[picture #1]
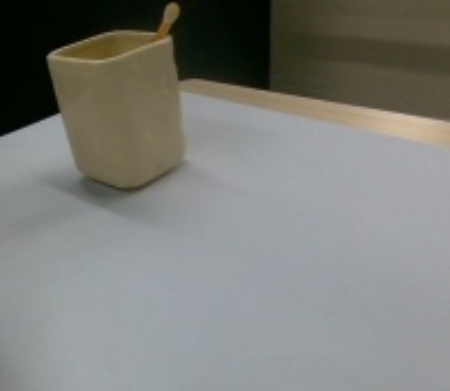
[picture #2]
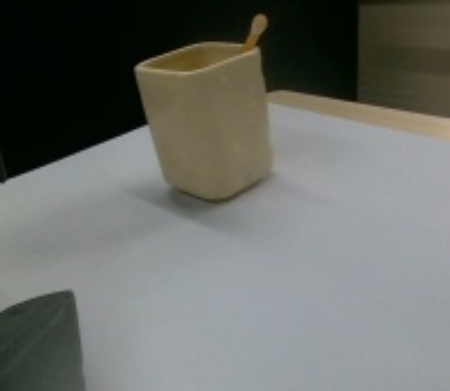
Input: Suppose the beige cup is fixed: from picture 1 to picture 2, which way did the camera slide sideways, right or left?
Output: Left.
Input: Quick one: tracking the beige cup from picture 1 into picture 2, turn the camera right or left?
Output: Right.
